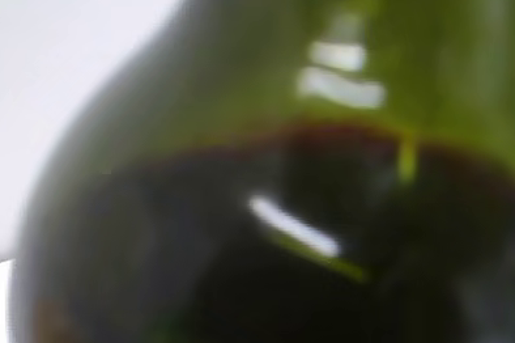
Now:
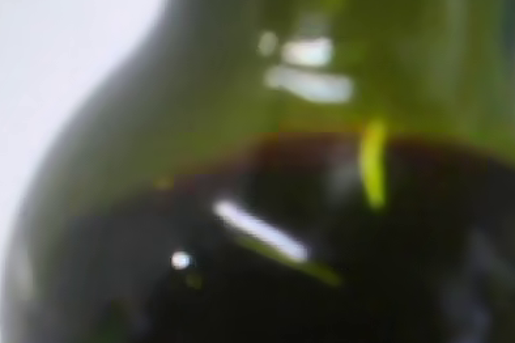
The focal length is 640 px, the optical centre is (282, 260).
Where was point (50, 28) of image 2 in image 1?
out of view
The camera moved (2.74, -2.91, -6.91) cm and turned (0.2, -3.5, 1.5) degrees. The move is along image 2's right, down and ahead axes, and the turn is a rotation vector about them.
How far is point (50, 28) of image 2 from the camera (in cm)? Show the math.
Same point in image 1: out of view, so can't triangulate
Depth by eye ≈ 32.7 cm
